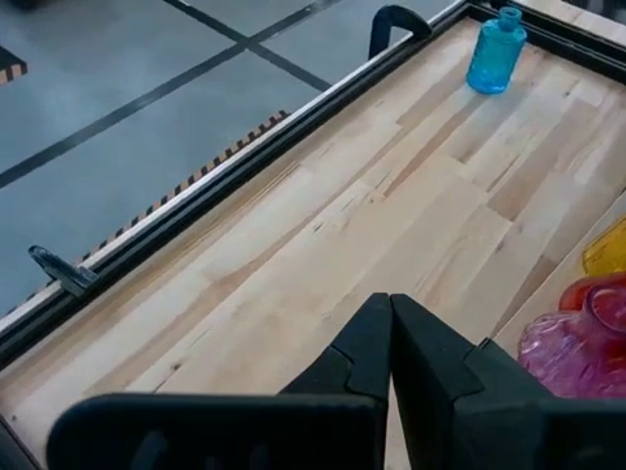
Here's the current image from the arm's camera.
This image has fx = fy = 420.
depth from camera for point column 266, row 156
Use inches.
around 20.7 inches
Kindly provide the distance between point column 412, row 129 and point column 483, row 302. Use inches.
around 10.3 inches
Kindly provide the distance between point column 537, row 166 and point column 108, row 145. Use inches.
around 67.1 inches
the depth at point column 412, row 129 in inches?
around 22.3 inches
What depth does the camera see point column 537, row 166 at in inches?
around 20.7 inches
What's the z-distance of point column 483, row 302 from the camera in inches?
around 16.4 inches
